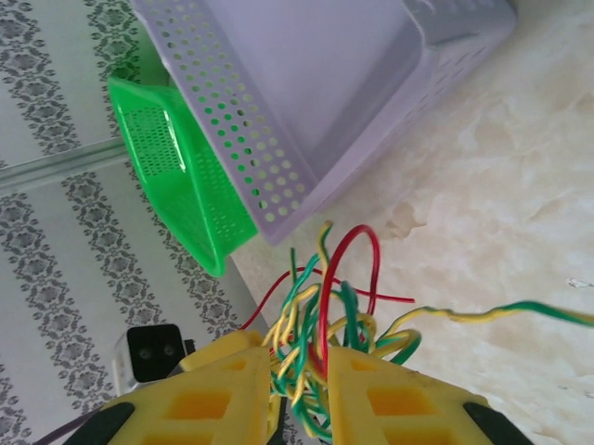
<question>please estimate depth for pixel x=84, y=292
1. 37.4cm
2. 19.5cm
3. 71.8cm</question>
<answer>3</answer>
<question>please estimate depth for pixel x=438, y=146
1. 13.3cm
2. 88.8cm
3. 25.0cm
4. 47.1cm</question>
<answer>3</answer>
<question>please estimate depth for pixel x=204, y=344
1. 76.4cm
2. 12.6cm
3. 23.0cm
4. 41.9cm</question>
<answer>1</answer>
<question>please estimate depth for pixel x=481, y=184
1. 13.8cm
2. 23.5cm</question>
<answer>2</answer>
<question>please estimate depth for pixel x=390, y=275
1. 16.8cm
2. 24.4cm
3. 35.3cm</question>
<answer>3</answer>
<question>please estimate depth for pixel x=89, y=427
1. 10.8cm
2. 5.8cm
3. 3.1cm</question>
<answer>2</answer>
